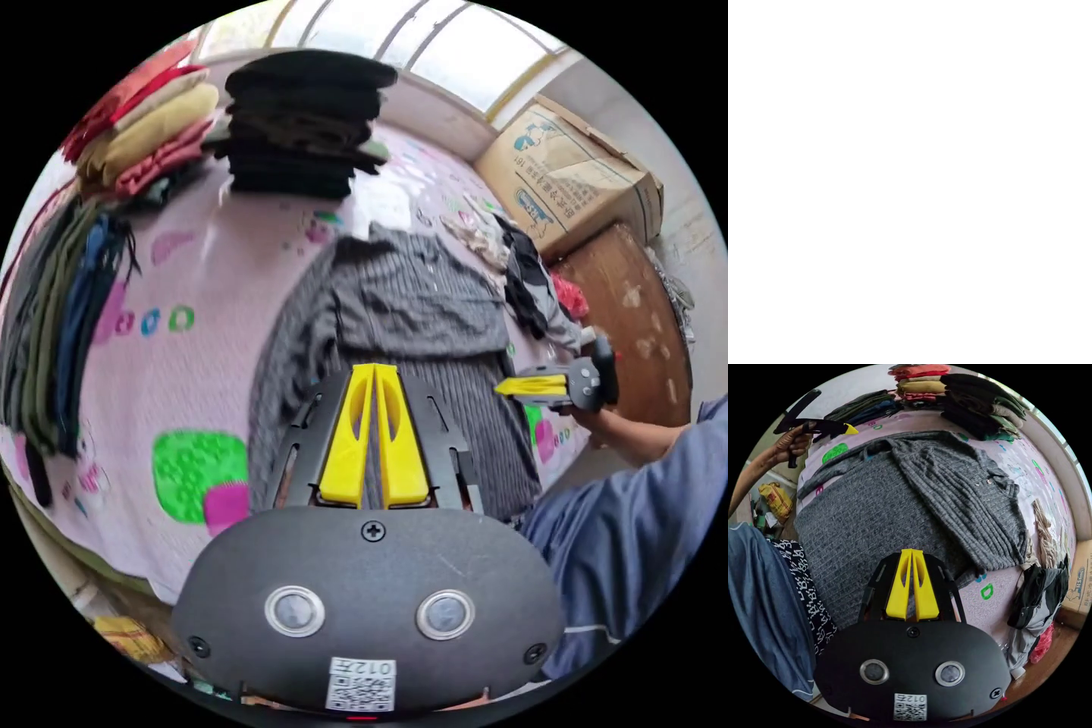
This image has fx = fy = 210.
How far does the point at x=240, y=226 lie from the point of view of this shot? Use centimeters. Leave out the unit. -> 33.4
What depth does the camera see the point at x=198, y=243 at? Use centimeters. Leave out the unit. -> 29.0
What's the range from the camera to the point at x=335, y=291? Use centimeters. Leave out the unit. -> 34.1
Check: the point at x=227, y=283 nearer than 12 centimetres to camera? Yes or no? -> no
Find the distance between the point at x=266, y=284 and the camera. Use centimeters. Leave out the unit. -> 32.6
